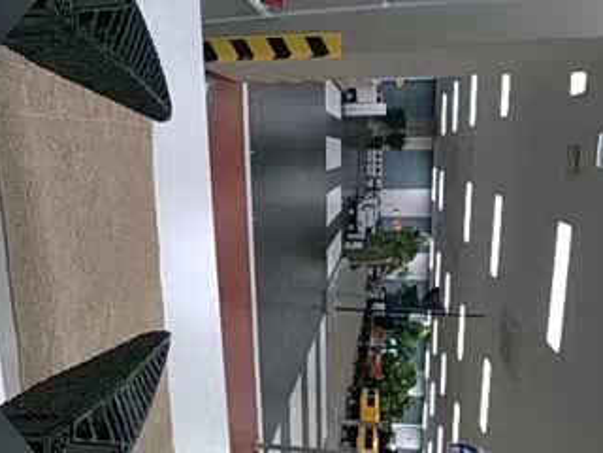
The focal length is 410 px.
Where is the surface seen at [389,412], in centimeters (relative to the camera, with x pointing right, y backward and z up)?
(214.7, -980.2, -453.4)

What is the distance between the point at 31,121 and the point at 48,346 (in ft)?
0.544

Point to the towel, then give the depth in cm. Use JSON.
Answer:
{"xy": [83, 218], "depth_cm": 35.2}

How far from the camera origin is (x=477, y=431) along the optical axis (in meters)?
6.978

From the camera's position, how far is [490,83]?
672.2cm

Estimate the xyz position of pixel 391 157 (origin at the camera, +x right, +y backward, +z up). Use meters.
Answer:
(2.375, -10.628, 1.818)

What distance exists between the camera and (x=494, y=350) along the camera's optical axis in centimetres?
611.8

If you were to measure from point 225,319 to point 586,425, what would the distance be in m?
3.053

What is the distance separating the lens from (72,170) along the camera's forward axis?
0.339 m

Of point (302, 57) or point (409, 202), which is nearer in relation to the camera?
point (302, 57)

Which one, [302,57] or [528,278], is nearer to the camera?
[302,57]

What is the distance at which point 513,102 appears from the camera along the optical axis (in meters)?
5.433

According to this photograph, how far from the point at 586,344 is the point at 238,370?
284.9 centimetres

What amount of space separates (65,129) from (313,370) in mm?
5846

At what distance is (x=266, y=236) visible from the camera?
12.067ft

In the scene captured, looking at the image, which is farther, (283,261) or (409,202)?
(409,202)

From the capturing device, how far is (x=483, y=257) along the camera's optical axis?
6.972 metres

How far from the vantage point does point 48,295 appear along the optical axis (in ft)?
1.055
